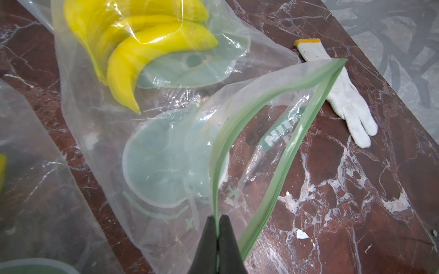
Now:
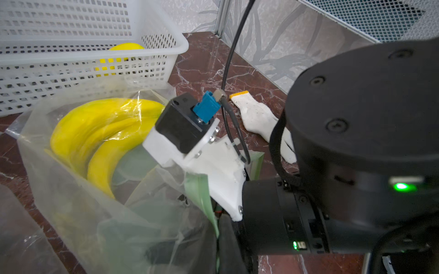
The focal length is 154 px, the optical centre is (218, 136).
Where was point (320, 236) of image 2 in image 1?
moved
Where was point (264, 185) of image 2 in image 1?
moved
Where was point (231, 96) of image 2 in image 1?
[298, 42]
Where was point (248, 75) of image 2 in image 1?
[321, 19]
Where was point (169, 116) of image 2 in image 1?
moved
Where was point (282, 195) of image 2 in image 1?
out of view
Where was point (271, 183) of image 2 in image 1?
moved
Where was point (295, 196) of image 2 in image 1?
moved
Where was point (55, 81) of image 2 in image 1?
out of view
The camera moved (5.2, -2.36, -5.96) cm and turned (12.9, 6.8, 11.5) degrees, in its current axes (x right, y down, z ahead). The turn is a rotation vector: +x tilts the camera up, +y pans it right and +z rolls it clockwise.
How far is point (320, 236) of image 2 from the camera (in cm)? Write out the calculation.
Match in image 1: it moved, so can't triangulate
Depth by eye ≈ 10.1 cm
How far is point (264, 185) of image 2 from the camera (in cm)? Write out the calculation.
Match in image 1: it moved, so can't triangulate
Depth by eye ≈ 12.9 cm
